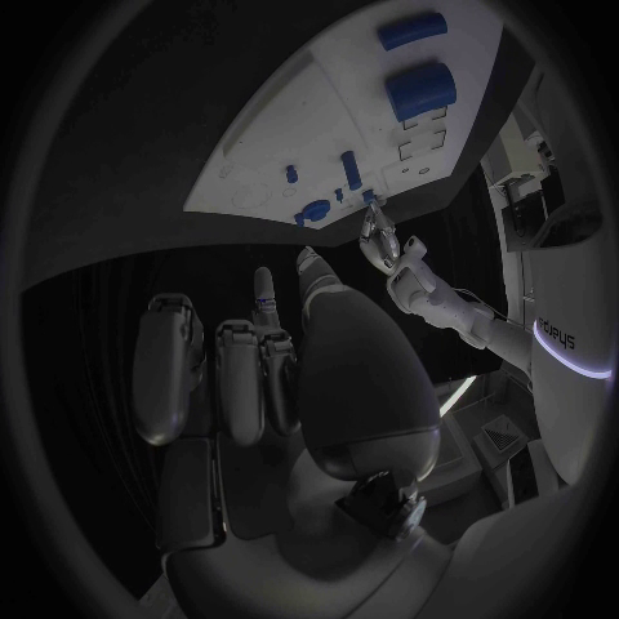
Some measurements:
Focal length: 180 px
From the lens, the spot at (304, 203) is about 31.2 cm away.
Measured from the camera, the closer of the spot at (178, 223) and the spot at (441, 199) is the spot at (178, 223).
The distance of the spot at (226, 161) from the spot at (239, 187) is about 5.3 cm.
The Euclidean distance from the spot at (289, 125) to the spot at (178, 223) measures 22.0 cm.
